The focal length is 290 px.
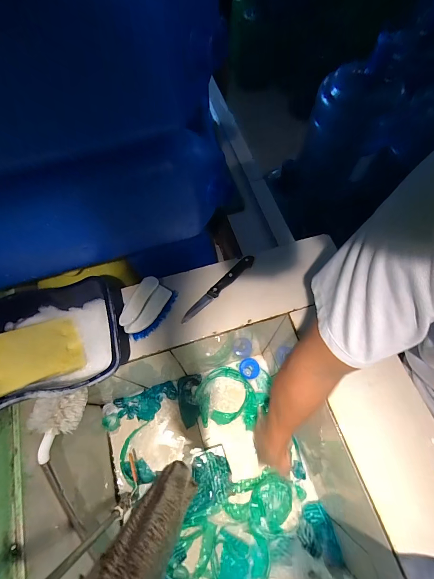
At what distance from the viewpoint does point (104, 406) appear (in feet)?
2.56

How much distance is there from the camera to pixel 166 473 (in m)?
0.38

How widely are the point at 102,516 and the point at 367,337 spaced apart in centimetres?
66.9

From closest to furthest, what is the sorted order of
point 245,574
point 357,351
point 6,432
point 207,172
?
point 357,351 < point 207,172 < point 6,432 < point 245,574

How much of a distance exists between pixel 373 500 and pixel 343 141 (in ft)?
3.22

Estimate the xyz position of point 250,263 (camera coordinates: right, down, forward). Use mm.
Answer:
(63, -49, 545)

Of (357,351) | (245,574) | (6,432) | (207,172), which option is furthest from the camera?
(245,574)

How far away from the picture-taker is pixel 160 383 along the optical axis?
2.639 ft

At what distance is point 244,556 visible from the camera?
2.179 feet

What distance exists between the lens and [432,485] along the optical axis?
0.41m

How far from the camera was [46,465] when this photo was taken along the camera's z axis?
470mm

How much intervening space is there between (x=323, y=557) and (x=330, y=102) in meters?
1.17

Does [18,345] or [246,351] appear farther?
[246,351]

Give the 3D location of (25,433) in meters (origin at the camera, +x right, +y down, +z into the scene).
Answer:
(-0.303, 0.229, 0.462)

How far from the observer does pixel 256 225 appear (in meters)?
0.78

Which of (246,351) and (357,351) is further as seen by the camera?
(246,351)

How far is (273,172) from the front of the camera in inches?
48.89

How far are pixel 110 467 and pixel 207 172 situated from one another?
2.429 feet

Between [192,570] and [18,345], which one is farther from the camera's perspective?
[192,570]

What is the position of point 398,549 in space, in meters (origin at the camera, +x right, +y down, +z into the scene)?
(0.238, 0.341, 0.381)

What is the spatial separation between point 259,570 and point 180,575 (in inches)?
6.90

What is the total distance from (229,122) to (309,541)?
1.14 metres

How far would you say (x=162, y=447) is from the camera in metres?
0.76
